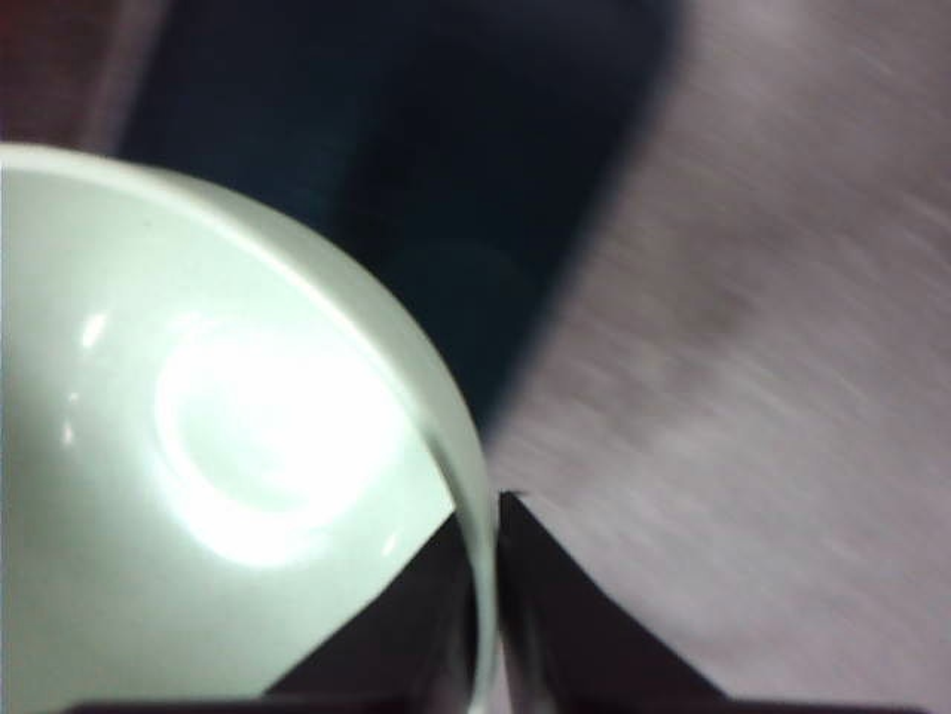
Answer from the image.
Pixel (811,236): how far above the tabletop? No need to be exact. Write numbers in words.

zero centimetres

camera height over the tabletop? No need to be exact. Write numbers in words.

twenty-three centimetres

